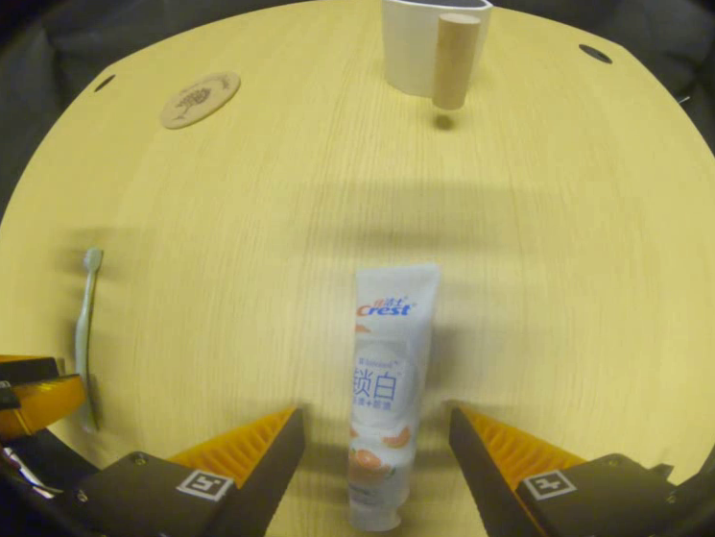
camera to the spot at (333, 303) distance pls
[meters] roughly 0.177 m
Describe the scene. A light wood-grain table holds a white Crest tube, a pale green toothbrush, a round wooden disc with a tree design and a white cup with a wooden handle. Black and orange gripper fingers reach in from the bottom, with the tube lying between two of them. The area beyond the table is dark.
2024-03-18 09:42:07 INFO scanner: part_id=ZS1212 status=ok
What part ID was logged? ZS1212
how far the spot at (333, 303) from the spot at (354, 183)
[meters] roughly 0.090 m
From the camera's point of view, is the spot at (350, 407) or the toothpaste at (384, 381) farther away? the spot at (350, 407)
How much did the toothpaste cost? I can't tell its price from the photo.
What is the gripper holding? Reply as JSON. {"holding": null}
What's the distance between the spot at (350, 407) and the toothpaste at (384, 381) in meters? roughly 0.039 m
